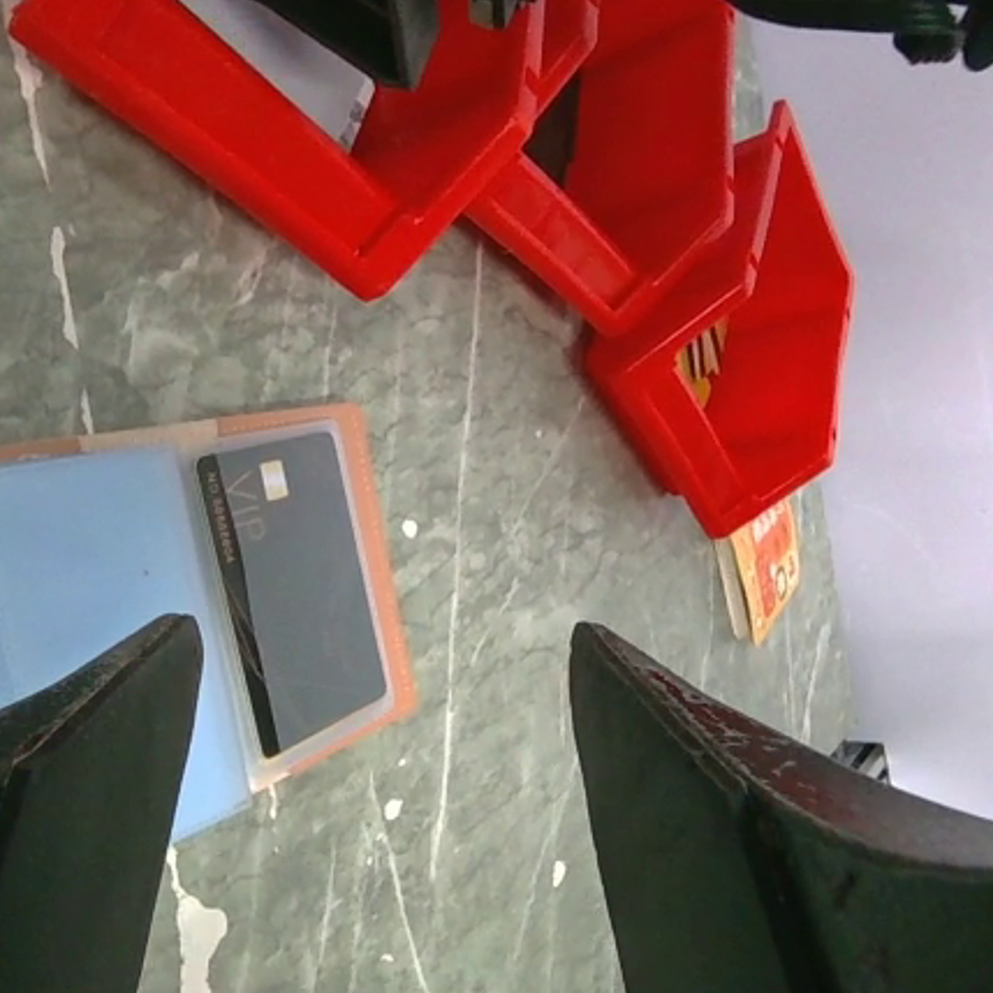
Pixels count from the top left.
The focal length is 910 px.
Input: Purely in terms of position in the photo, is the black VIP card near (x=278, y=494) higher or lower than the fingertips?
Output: Higher.
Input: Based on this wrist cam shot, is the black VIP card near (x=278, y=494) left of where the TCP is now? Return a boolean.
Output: True
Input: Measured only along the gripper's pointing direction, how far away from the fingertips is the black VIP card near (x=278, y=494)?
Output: About 9.4 centimeters.
